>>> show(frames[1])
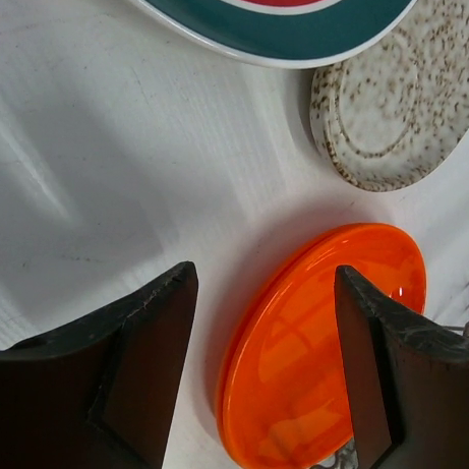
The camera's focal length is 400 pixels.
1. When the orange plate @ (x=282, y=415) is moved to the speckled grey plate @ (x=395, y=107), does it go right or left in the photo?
right
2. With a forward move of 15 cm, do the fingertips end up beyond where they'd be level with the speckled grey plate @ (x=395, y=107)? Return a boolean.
True
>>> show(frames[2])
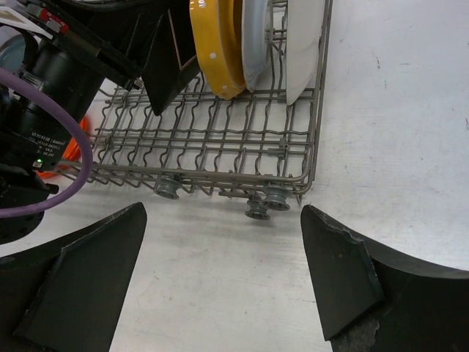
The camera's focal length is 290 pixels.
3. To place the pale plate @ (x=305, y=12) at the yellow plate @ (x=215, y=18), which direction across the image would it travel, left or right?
left
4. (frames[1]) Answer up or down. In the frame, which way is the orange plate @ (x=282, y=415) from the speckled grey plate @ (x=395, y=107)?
down
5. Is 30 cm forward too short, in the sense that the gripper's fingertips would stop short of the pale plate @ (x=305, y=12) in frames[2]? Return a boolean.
False
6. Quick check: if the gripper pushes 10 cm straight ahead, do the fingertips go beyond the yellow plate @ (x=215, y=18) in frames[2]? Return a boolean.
False
